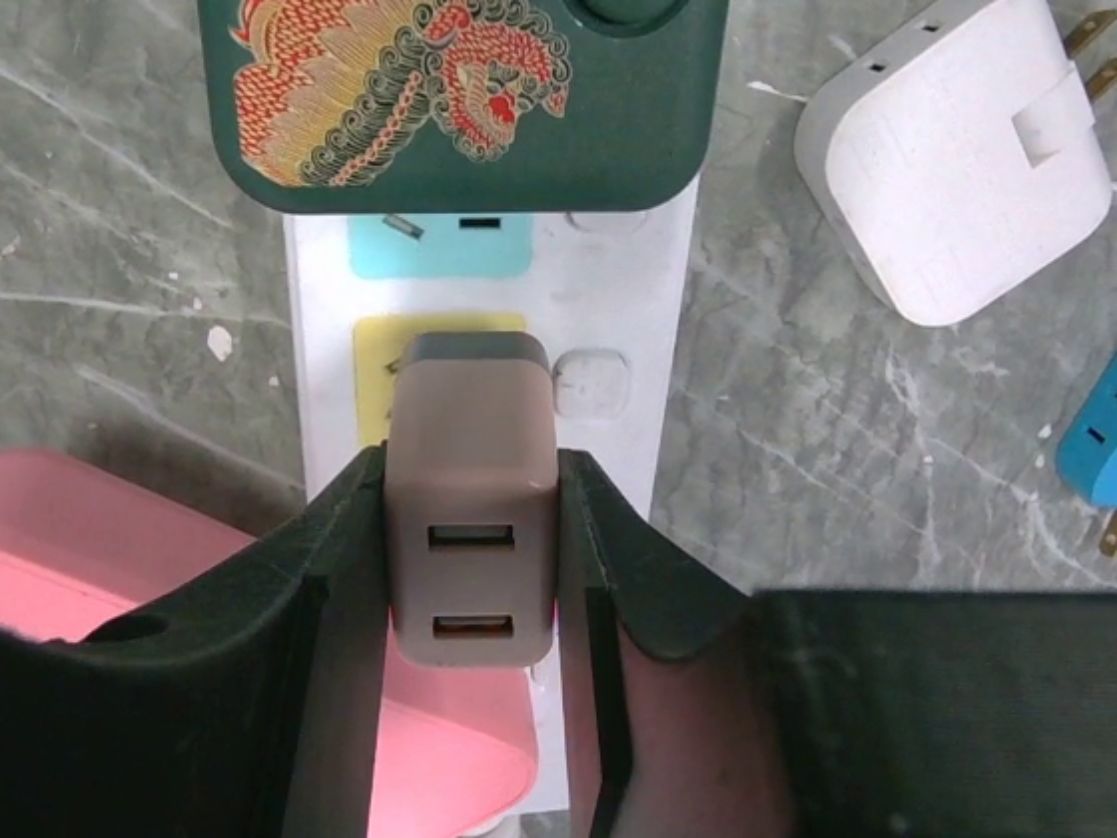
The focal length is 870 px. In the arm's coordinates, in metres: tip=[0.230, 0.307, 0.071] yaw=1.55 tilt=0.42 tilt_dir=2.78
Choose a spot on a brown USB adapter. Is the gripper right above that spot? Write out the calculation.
Brown USB adapter: at (471, 435)
Going straight down, the gripper lands at: (480, 471)
Offset right in the image ≈ -0.002 m
Offset up in the image ≈ 0.016 m
Image right, in the arm's axes = (cos(yaw), sin(yaw)) = (cos(1.55), sin(1.55)) = (0.021, 1.000)
Image up, in the arm's axes = (-sin(yaw), cos(yaw)) = (-1.000, 0.021)
Move = offset right × image right + offset up × image up = -0.002 × (0.021, 1.000) + 0.016 × (-1.000, 0.021) = (-0.016, -0.002) m
Goal = tip + move = (0.230, 0.307) + (-0.016, -0.002) = (0.214, 0.305) m
Length of the move = √((-0.016)² + (-0.002)²) = 0.016 m
Lined up (within 0.02 m)? 0.016 < 0.02, so yes
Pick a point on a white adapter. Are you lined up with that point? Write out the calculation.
White adapter: at (948, 152)
Going straight down, the gripper lands at: (480, 471)
Offset right in the image ≈ 0.105 m
Offset up in the image ≈ 0.040 m
Image right, in the arm's axes = (cos(yaw), sin(yaw)) = (cos(1.55), sin(1.55)) = (0.021, 1.000)
Image up, in the arm's axes = (-sin(yaw), cos(yaw)) = (-1.000, 0.021)
Move = offset right × image right + offset up × image up = 0.105 × (0.021, 1.000) + 0.040 × (-1.000, 0.021) = (-0.038, 0.106) m
Goal = tip + move = (0.230, 0.307) + (-0.038, 0.106) = (0.192, 0.413) m
Length of the move = √((-0.038)² + 0.106²) = 0.113 m
Lined up (within 0.02 m)? 0.113 ≥ 0.02, so no
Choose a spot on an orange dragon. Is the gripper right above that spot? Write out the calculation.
Orange dragon: at (389, 42)
Going straight down, the gripper lands at: (480, 471)
Offset right in the image ≈ -0.011 m
Offset up in the image ≈ 0.074 m
Image right, in the arm's axes = (cos(yaw), sin(yaw)) = (cos(1.55), sin(1.55)) = (0.021, 1.000)
Image up, in the arm's axes = (-sin(yaw), cos(yaw)) = (-1.000, 0.021)
Move = offset right × image right + offset up × image up = -0.011 × (0.021, 1.000) + 0.074 × (-1.000, 0.021) = (-0.074, -0.009) m
Goal = tip + move = (0.230, 0.307) + (-0.074, -0.009) = (0.156, 0.298) m
Length of the move = √((-0.074)² + (-0.009)²) = 0.075 m
Lined up (within 0.02 m)? 0.075 ≥ 0.02, so no
